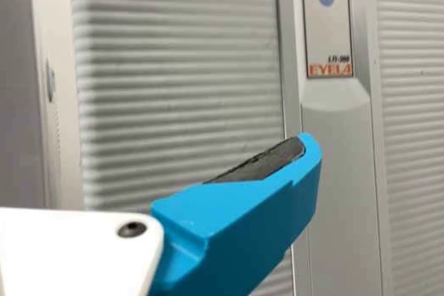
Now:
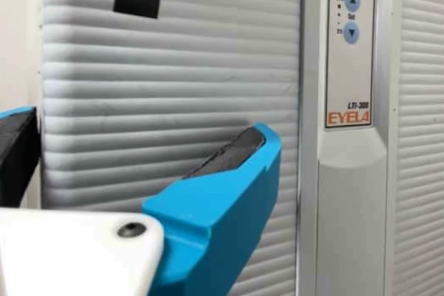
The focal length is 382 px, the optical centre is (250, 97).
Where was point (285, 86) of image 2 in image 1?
[265, 42]
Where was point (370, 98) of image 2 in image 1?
[350, 53]
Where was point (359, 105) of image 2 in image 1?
[339, 59]
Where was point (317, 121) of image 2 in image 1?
[298, 72]
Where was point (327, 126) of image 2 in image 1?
[308, 76]
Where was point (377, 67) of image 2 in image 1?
[355, 25]
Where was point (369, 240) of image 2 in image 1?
[358, 179]
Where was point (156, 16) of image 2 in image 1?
out of view
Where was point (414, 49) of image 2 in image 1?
[392, 8]
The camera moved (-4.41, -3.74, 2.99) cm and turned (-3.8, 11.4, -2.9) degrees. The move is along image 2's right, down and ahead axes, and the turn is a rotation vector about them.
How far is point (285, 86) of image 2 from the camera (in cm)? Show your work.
Match in image 1: (265, 42)
Lens distortion: small
Without the rotation = (265, 42) rotated by (3.8, -11.4, 2.9) degrees = (192, 14)
Parallax in x = 192 - 285 = -93 px
Pixels from centre = 192 - 250 = -58 px
Depth = (focal length * move right - pixels from centre * move ahead) / parallax = (382 * (-4.41) - (-58) * 2.99) / (-93) = (-1684.62 - (-173.42)) / (-93) = -1511.2 / (-93) = 16.2 cm
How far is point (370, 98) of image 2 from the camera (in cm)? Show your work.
Match in image 1: (350, 53)
Lens distortion: small
Without the rotation = (350, 53) rotated by (3.8, -11.4, 2.9) degrees = (275, 32)
Parallax in x = 275 - 370 = -95 px
Pixels from centre = 275 - 250 = 25 px
Depth = (focal length * move right - pixels from centre * move ahead) / parallax = (382 * (-4.41) - 25 * 2.99) / (-95) = (-1684.62 - 74.75) / (-95) = -1759.37 / (-95) = 18.5 cm
